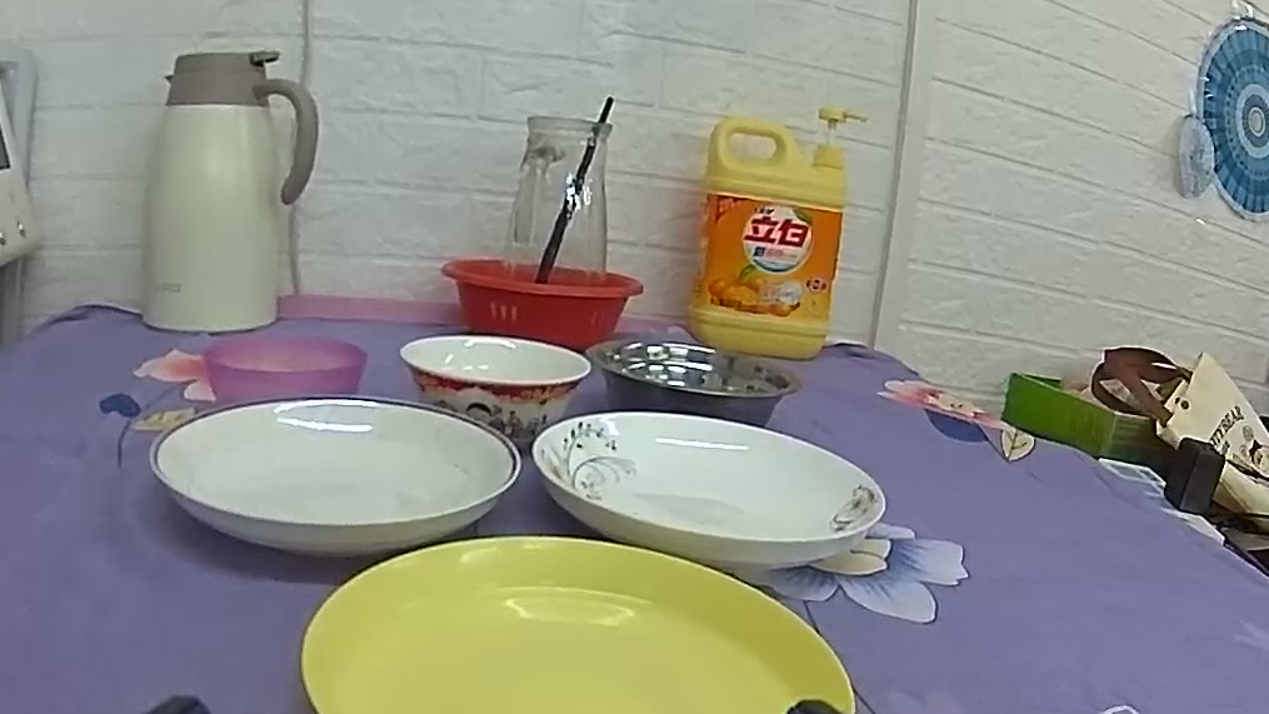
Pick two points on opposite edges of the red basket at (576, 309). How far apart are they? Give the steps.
Physical size ≈ 14.5 cm
Edges: (457, 295), (620, 314)
Apparent size = √((620 − 457)² + (314 − 295)²) = 164 px
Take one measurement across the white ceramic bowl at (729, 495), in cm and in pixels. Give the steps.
Physical size ≈ 17.3 cm
Edges: (535, 445), (867, 531)
Apparent size = √((867 − 535)² + (531 − 445)²) = 343 px
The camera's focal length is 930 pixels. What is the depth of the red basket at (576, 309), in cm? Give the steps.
Distance = focal length × physical size / apparent size = 930 × 14.5 / 164 = 82.2 cm
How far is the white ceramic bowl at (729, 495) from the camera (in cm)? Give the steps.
Distance = focal length × physical size / apparent size = 930 × 17.3 / 343 = 46.9 cm
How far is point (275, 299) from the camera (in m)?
0.85
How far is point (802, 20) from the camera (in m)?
0.90
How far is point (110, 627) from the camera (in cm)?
31.9
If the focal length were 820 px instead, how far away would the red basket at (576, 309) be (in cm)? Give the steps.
Distance = focal length × physical size / apparent size = 820 × 14.5 / 164 = 72.5 cm
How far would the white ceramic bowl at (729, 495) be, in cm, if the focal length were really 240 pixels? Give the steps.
Distance = focal length × physical size / apparent size = 240 × 17.3 / 343 = 12.1 cm
